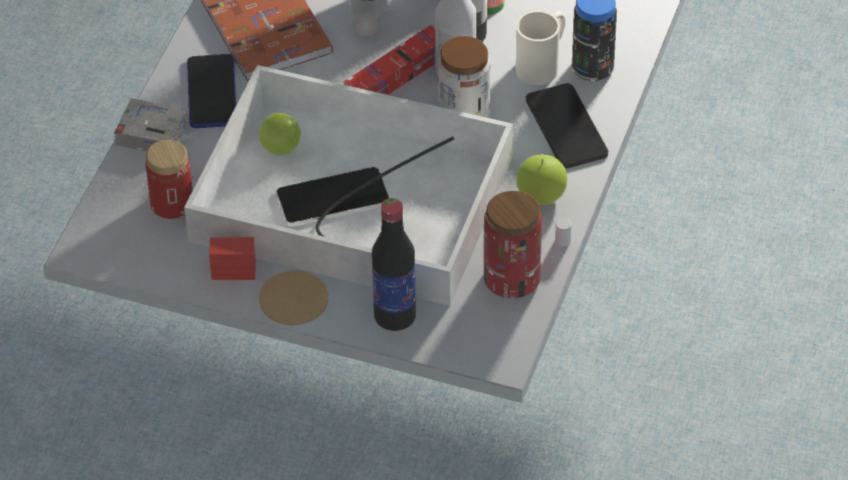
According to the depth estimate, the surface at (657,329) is 5.26 m from the camera.
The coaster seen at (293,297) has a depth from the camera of 4.19 m.
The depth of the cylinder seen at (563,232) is 4.23 m.
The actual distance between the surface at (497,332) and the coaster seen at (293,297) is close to 0.30 m.
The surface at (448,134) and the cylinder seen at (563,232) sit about 0.26 m from each other.
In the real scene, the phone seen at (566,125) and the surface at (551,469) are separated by 0.87 m, point to point.
